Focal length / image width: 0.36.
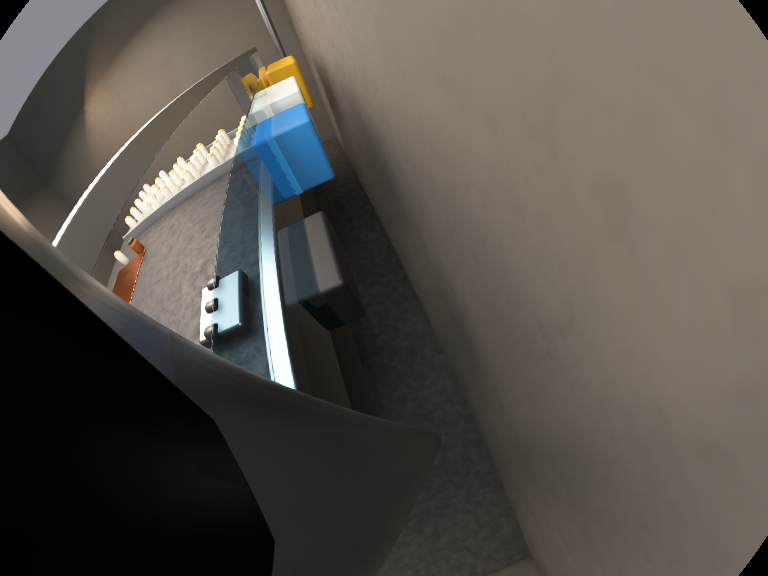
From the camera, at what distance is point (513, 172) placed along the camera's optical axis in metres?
0.237

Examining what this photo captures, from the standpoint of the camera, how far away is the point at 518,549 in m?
0.784

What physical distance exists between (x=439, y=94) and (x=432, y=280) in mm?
693

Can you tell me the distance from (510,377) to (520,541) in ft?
3.839

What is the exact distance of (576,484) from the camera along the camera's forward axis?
28.2 centimetres

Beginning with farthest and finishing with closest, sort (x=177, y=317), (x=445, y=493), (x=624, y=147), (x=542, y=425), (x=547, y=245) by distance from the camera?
(x=445, y=493)
(x=177, y=317)
(x=542, y=425)
(x=547, y=245)
(x=624, y=147)

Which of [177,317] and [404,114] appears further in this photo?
[177,317]

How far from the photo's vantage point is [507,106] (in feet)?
0.625

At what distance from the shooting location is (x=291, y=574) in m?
0.010

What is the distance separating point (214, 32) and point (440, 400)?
11.696 ft

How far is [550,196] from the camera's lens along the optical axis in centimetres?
19.9

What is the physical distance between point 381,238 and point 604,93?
1843 millimetres

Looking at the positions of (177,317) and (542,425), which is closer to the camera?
(542,425)

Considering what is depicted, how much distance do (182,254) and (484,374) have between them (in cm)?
143.0

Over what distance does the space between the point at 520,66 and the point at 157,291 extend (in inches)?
60.55

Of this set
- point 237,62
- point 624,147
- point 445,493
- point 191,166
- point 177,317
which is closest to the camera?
point 624,147

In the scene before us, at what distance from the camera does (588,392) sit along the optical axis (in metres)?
0.228

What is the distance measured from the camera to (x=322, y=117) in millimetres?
2681

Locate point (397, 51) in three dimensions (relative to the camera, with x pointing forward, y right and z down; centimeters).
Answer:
(32.3, 2.1, -37.5)

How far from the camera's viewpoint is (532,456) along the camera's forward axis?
1.563 ft

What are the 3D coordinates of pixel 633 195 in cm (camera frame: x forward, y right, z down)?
(11.3, 15.3, -5.7)

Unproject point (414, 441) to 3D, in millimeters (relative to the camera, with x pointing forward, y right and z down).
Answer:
(104, 13, 65)

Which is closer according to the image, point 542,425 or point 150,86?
point 542,425
